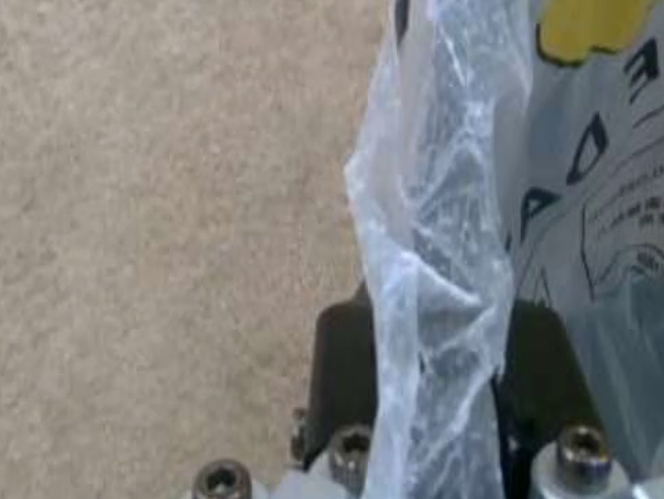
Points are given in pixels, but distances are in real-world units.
the point at (245, 360) distance from the point at (569, 401) = 255 mm
distance camera to the point at (261, 119) = 386 mm
camera range to the point at (571, 421) = 106 mm
the point at (569, 401) z-depth = 110 mm
the point at (167, 84) camera depth = 396 mm
